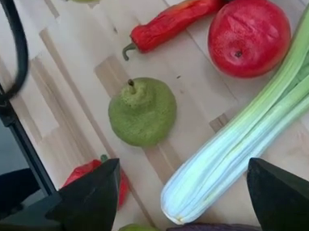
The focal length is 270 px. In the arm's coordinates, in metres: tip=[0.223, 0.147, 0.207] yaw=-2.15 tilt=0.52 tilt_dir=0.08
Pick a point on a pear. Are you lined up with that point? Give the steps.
Pear: at (142, 111)
Where the gripper would land: (225, 147)
Offset right in the image ≈ -0.077 m
Offset up in the image ≈ 0.038 m
Image right, in the arm's axes = (cos(yaw), sin(yaw)) = (cos(-2.15), sin(-2.15)) = (-0.547, -0.837)
Image up, in the arm's axes = (-sin(yaw), cos(yaw)) = (0.837, -0.547)
Move = offset right · image right + offset up · image up = -0.077 · (-0.547, -0.837) + 0.038 · (0.837, -0.547) = (0.074, 0.044) m
Goal = tip + move = (0.223, 0.147) + (0.074, 0.044) = (0.297, 0.191) m
Length of the move = √(0.074² + 0.044²) = 0.086 m
Lined up (within 0.02 m)? 0.086 ≥ 0.02, so no
